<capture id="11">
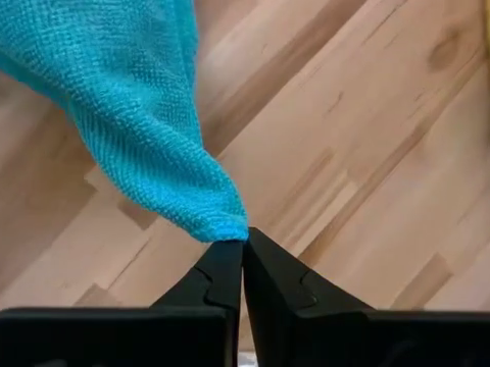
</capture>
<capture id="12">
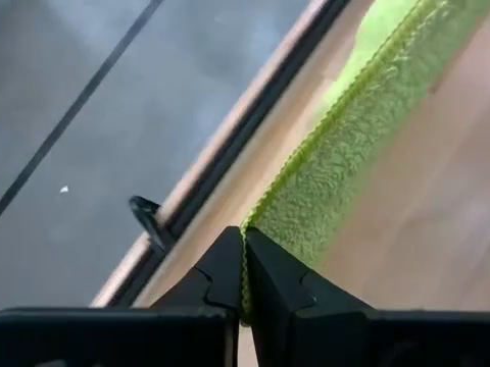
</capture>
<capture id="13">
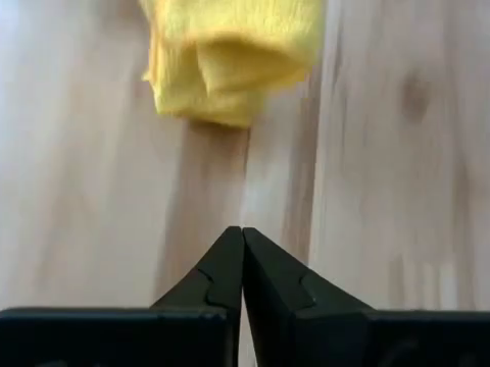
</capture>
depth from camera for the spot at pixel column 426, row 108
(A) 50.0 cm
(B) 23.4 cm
(B)
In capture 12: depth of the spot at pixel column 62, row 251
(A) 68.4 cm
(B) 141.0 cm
(B)
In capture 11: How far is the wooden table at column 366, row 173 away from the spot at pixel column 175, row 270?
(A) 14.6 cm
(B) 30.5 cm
(A)
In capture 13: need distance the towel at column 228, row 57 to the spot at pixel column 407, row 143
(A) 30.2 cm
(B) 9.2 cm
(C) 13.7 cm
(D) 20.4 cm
(C)
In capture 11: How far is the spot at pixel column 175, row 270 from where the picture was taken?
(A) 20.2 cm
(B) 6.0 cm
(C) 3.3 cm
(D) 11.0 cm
(A)
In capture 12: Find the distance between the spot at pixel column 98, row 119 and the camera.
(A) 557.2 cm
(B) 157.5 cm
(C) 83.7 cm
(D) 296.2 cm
(B)
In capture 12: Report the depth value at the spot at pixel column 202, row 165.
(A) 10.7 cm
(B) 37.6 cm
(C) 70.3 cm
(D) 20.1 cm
(B)
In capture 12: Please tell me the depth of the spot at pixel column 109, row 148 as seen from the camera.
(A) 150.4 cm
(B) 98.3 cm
(A)
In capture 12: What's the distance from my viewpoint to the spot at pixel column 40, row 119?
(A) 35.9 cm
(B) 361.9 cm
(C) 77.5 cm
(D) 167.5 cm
(D)
